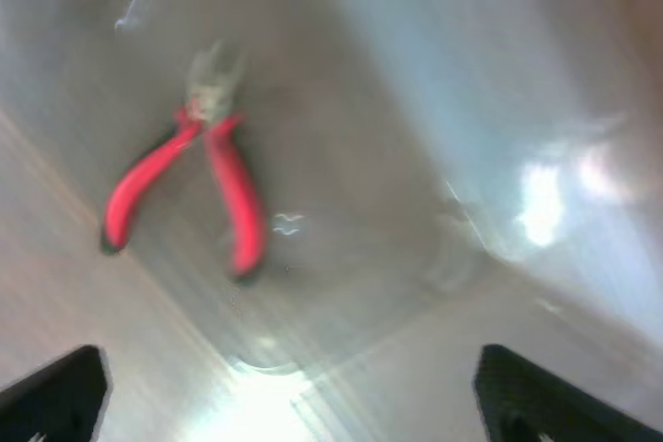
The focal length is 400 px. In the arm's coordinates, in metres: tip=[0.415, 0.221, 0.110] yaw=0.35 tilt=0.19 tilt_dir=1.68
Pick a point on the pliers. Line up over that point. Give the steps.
Pliers: pixel (206, 118)
Where the gripper would land: (277, 229)
Gap right in the image ≈ -0.034 m
Gap up in the image ≈ 0.057 m
Image right, in the arm's axes = (cos(yaw), sin(yaw)) = (cos(0.35), sin(0.35)) = (0.939, 0.343)
Image up, in the arm's axes = (-sin(yaw), cos(yaw)) = (-0.343, 0.939)
Move = gap right × image right + gap up × image up = -0.034 × (0.939, 0.343) + 0.057 × (-0.343, 0.939) = (-0.051, 0.042) m
Goal = tip + move = (0.415, 0.221) + (-0.051, 0.042) = (0.364, 0.263) m
Length of the move = √((-0.051)² + 0.042²) = 0.066 m
Lined up to begin with (within 0.02 m)? 0.066 ≥ 0.02, so no
